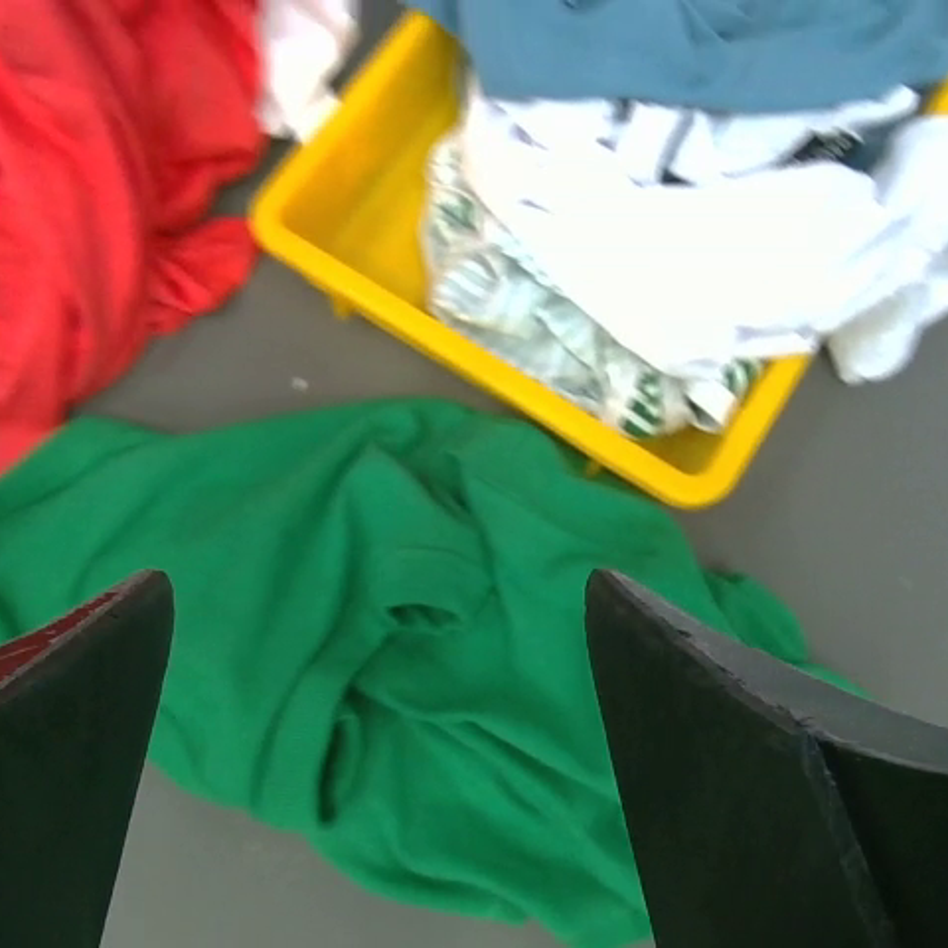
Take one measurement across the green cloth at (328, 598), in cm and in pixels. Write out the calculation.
Physical size ≈ 19.6 cm
Opposite edges: (244, 806), (409, 402)
Apparent size = √((409 − 244)² + (806 − 402)²) = 436 px
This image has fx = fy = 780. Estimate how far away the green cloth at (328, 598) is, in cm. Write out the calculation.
Distance from the camera = focal length × physical size ÷ apparent size = 780 × 19.6 ÷ 436 = 35.1 cm
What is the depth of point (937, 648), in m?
0.353
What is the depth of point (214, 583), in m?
0.340
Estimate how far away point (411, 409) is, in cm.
38.0
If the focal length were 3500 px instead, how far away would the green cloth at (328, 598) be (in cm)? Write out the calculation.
Distance from the camera = focal length × physical size ÷ apparent size = 3500 × 19.6 ÷ 436 = 157.3 cm
